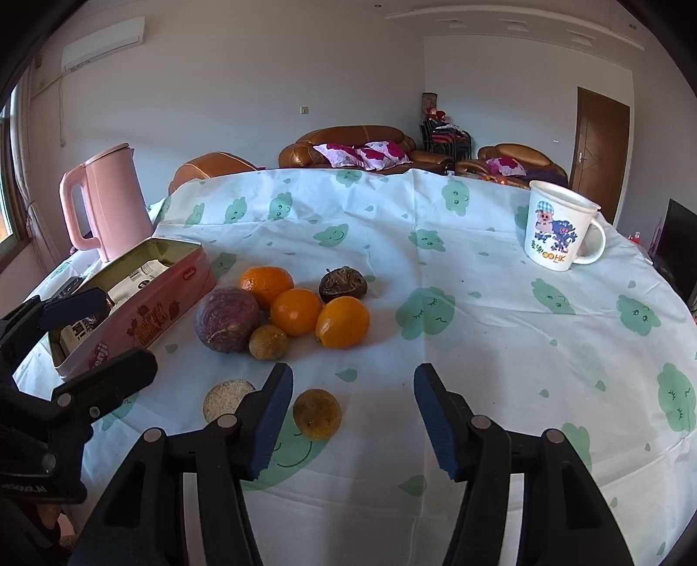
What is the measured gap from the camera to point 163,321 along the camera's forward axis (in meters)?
0.206

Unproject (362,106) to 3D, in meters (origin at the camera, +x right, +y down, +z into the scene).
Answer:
(0.144, -2.575, 2.869)

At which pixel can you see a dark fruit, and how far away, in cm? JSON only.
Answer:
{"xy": [341, 283], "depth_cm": 22.4}

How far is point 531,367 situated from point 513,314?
61 mm

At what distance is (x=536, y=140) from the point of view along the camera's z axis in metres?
2.702

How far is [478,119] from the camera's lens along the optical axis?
3165 millimetres

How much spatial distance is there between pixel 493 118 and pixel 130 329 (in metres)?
4.650

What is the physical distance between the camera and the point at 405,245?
1.006 feet

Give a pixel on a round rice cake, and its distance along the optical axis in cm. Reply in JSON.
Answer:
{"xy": [226, 398], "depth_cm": 12.6}

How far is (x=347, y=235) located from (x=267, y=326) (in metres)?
0.200

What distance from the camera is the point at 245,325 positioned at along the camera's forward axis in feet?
0.565

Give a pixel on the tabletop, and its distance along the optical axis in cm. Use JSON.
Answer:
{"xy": [501, 339], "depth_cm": 18.6}

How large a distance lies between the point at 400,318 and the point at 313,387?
0.087m

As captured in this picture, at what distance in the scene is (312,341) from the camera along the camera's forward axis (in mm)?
196

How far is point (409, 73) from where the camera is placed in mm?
3093

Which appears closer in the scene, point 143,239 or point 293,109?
point 143,239

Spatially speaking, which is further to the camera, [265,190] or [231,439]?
[265,190]

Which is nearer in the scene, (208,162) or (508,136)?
(208,162)

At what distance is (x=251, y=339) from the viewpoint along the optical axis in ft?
0.570

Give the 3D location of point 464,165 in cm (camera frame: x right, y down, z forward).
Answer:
(147.6, -177.1, 297.3)
